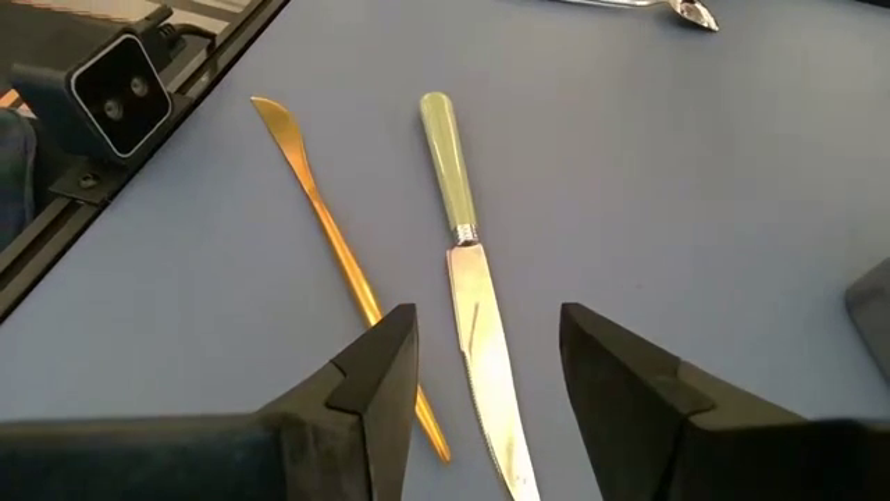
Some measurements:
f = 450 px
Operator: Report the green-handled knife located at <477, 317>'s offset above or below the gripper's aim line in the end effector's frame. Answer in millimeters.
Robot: 44 mm down.
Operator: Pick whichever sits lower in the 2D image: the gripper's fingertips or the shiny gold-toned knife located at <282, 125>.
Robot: The gripper's fingertips.
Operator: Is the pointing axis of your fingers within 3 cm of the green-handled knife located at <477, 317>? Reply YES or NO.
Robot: NO.
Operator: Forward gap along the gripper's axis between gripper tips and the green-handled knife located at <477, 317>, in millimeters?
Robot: 82 mm.
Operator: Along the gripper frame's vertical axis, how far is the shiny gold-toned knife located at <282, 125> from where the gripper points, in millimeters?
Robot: 31 mm up.
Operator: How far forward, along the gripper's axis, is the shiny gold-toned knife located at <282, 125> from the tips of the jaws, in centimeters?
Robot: 16.7 cm.
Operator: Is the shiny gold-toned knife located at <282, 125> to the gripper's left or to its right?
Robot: Left.
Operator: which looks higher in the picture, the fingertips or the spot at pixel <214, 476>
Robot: The fingertips.
